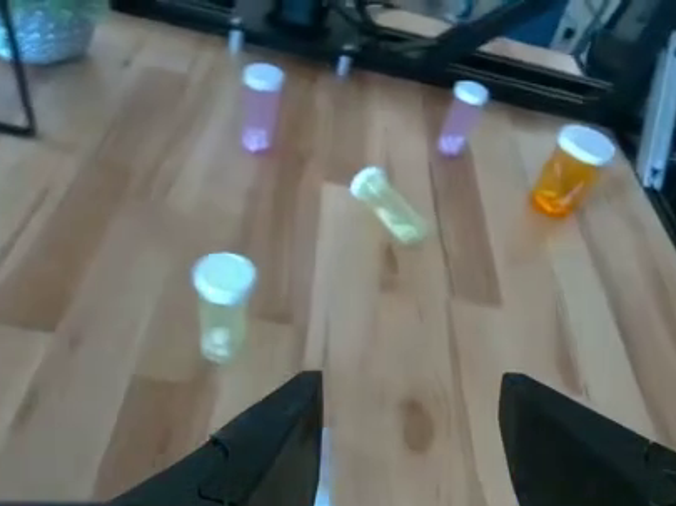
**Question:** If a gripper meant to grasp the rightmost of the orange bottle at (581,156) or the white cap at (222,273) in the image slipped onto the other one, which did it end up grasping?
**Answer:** the white cap

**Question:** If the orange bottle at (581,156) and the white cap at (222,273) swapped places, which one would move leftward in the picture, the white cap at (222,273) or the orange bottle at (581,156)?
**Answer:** the orange bottle

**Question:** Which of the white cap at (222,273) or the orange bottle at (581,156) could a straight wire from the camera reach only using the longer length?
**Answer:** the orange bottle

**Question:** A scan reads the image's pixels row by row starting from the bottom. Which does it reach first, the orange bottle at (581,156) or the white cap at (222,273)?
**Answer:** the white cap

